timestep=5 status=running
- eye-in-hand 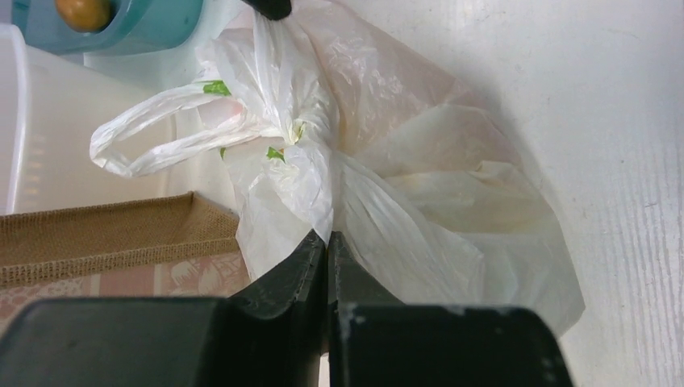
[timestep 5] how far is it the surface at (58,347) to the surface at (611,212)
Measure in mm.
About 235 millimeters apart.
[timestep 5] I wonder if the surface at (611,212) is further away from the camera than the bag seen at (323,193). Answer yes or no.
yes
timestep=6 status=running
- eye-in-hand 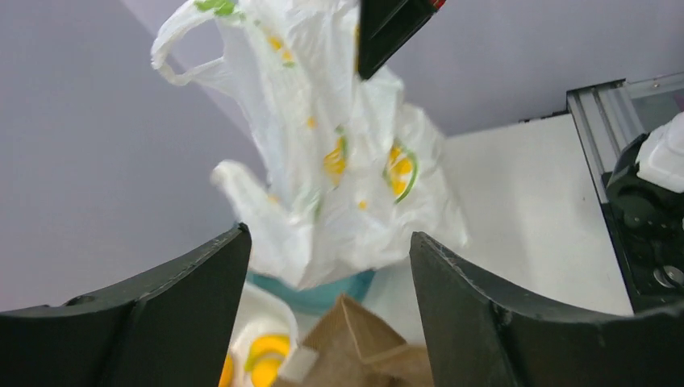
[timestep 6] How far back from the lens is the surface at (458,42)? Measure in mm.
629 millimeters or so.
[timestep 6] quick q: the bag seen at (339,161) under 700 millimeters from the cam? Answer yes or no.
yes
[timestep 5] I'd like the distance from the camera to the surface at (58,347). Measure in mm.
Its depth is about 31 millimeters.
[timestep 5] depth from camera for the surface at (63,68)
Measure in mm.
Around 312 millimeters.
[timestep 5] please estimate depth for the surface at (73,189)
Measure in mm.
Approximately 316 millimeters.
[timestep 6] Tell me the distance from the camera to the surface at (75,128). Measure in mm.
The surface at (75,128) sits about 566 millimeters away.
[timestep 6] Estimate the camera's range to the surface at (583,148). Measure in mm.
606 millimeters from the camera.
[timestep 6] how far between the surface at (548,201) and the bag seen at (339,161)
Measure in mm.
Roughly 420 millimeters in a straight line.
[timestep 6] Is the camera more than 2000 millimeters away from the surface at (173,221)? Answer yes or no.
no
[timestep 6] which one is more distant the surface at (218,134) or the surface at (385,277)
The surface at (218,134) lies farther out.
